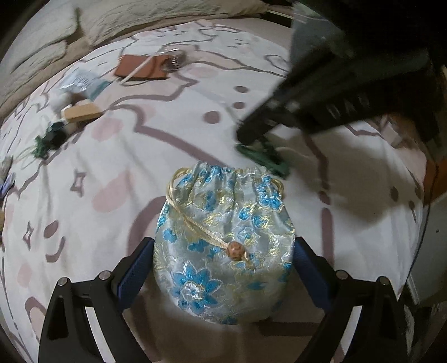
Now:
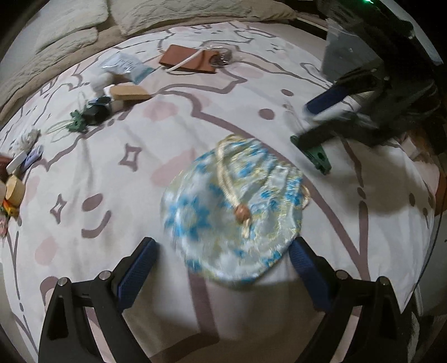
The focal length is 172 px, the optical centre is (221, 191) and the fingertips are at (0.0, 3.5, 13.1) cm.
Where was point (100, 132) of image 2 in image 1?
[57, 157]
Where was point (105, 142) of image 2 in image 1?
[60, 167]
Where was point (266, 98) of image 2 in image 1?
[214, 99]
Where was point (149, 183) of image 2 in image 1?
[92, 208]
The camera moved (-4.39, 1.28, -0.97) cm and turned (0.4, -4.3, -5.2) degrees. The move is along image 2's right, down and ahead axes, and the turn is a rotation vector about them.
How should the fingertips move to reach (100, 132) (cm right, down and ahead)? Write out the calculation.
Match in image 1: (57, 157)
Lens distortion: too large to triangulate
Depth by eye ≈ 16.5 cm
Right of the camera ≈ -15.1 cm
Down from the camera ≈ -7.3 cm
From the fingertips = (right, down, depth) − fingertips = (-15.1, -7.3, 16.5) − (0.0, 3.5, 13.1) = (-15.1, -10.8, 3.4) cm
Between the fingers? no
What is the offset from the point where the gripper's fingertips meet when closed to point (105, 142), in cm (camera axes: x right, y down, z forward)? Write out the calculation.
Match in image 1: (60, 167)
Lens distortion: too large to triangulate
Depth by eye ≈ 15.7 cm
Right of the camera ≈ -13.3 cm
Down from the camera ≈ -5.6 cm
From the fingertips = (right, down, depth) − fingertips = (-13.3, -5.6, 15.7) − (0.0, 3.5, 13.1) = (-13.3, -9.1, 2.6) cm
Between the fingers? no
